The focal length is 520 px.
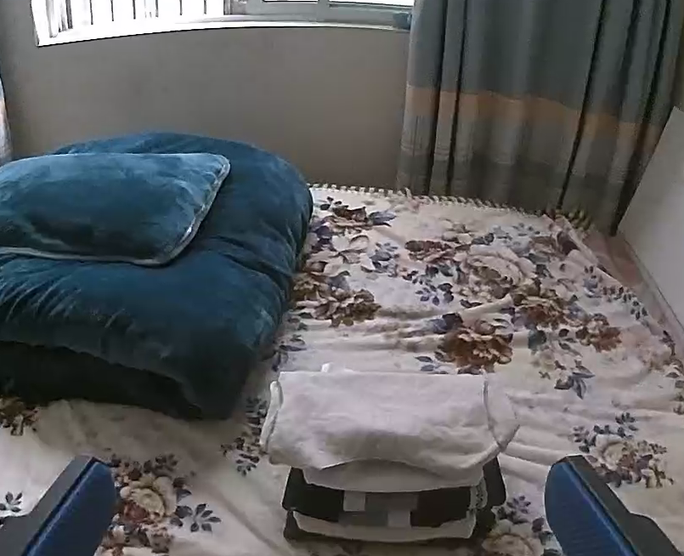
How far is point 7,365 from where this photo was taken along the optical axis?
0.855 metres

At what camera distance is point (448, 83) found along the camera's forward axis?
1546 millimetres

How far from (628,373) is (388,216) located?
31.47 inches

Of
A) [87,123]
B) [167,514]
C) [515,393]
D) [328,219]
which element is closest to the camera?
[167,514]

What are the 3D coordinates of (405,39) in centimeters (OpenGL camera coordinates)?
(21.2, 78.8, -158.7)

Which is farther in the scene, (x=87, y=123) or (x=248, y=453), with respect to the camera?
(x=87, y=123)

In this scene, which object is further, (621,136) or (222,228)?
(621,136)

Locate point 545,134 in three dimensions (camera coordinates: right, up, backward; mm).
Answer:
(685, 488, -1623)

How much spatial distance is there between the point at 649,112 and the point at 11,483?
2001 millimetres

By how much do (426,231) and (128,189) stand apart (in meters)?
0.812

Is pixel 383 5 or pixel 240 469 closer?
pixel 240 469

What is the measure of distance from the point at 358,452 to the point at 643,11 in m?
1.556

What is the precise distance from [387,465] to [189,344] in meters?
0.366

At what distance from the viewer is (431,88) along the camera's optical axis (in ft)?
5.129

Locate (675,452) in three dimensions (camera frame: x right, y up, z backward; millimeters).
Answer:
(659, -333, -831)

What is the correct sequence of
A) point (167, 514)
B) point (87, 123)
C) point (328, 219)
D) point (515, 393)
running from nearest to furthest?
point (167, 514), point (515, 393), point (328, 219), point (87, 123)

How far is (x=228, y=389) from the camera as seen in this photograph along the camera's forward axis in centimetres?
84.6

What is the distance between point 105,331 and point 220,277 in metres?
0.238

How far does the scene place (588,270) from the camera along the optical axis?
1.335m

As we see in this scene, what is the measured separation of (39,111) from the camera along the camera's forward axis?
1.785 metres

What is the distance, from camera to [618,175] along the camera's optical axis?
1.600m

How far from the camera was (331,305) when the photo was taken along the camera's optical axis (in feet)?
3.863

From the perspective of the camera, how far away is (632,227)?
61.86 inches
